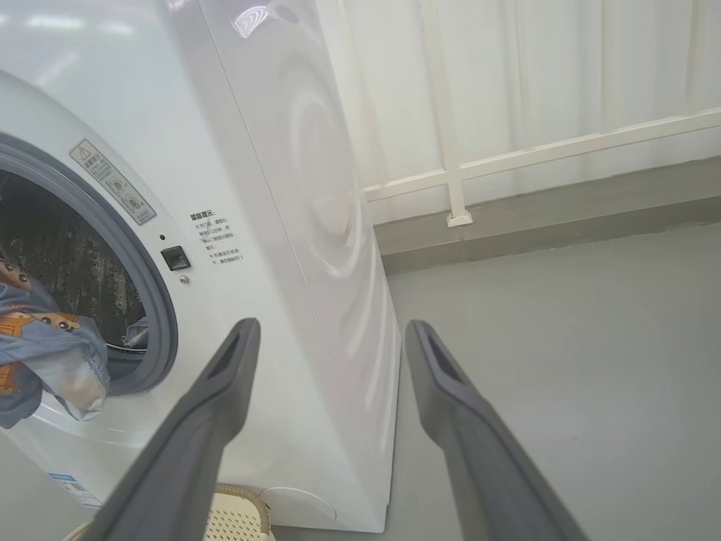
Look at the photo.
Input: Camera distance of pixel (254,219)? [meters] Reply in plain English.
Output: It's roughly 0.293 m from the lens.
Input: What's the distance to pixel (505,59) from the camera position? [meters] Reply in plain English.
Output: I'd estimate 1.077 m.
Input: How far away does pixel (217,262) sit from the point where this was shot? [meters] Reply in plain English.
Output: 0.306 m, roughly.
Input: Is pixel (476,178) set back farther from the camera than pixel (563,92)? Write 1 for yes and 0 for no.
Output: 1
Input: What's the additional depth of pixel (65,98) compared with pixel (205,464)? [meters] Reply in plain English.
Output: Close to 0.192 m.
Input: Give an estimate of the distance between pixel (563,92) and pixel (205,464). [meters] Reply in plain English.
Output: It's about 1.293 m.
